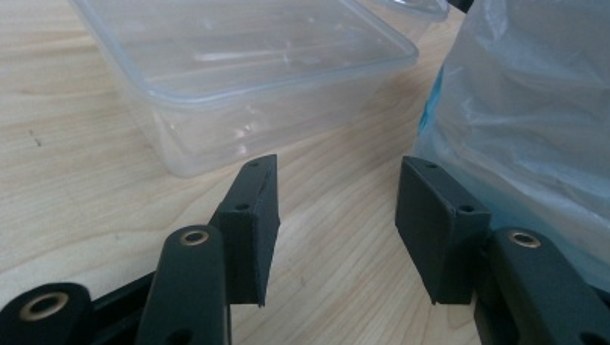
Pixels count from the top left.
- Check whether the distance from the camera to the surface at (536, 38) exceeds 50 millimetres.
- Yes
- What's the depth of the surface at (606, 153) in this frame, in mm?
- Approximately 120 millimetres.
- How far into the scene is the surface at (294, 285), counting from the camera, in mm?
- The camera is 150 millimetres from the surface at (294, 285).
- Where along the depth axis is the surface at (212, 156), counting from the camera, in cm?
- About 17.0 centimetres from the camera.
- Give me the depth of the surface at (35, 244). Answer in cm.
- Looks like 13.0 centimetres.
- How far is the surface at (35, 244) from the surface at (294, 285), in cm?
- Looks like 10.6 centimetres.
